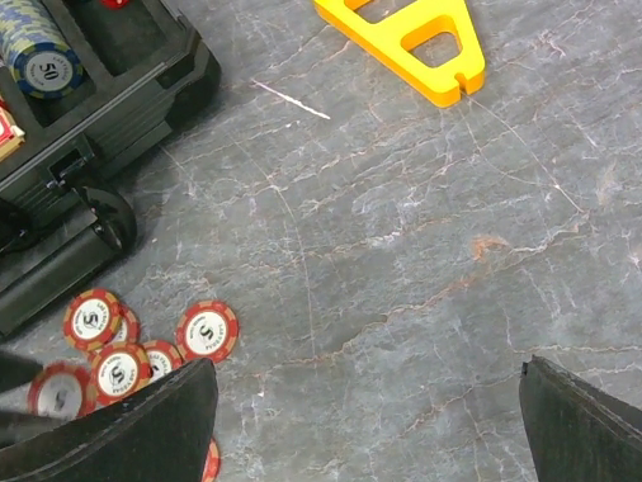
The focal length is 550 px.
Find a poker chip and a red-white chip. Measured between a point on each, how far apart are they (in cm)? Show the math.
Poker chip: at (208, 330), depth ~ 32.7 cm
Red-white chip: at (119, 367), depth ~ 32.9 cm
Offset across the image ~ 5.9 cm
Depth offset = 32.9 - 32.7 = 0.2 cm
Straight-line distance = sqrt(offset across the image**2 + depth offset**2) = sqrt(5.9**2 + 0.2**2) = 5.9 cm
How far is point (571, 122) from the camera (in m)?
0.323
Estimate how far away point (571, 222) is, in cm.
30.6
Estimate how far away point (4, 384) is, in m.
0.257
